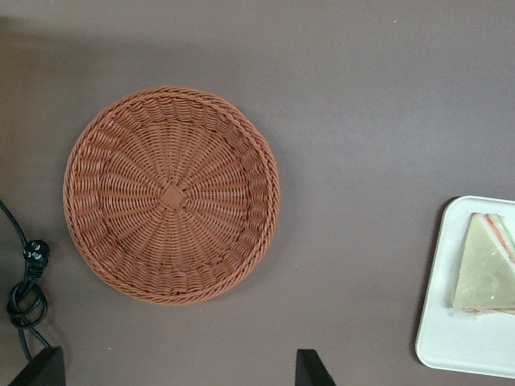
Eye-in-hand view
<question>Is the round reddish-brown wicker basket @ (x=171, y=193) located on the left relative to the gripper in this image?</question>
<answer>Yes</answer>
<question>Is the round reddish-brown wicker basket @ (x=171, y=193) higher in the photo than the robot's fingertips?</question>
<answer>Yes</answer>
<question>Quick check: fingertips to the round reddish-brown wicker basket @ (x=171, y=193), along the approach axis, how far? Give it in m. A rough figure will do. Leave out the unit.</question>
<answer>0.42</answer>
